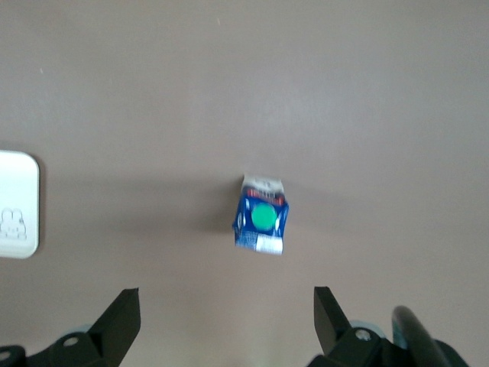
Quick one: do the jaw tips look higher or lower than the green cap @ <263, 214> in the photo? In the photo, the jaw tips appear lower than the green cap @ <263, 214>.
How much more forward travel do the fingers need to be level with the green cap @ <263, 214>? About 25.8 cm, forward only.
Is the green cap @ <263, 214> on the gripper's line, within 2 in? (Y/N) Y.
